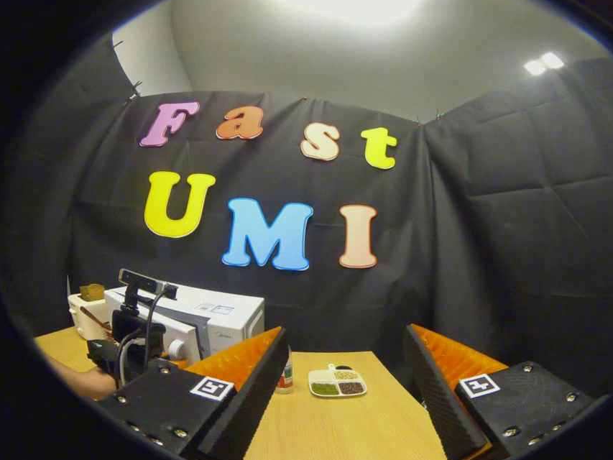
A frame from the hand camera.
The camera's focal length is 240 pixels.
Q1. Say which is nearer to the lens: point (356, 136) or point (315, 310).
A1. Point (315, 310)

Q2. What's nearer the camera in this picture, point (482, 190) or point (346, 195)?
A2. Point (482, 190)

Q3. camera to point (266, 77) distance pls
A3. 133.9 cm

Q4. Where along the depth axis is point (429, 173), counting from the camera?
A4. 89.4 cm

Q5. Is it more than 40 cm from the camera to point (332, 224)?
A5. Yes

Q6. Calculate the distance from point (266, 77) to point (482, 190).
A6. 162.5 cm

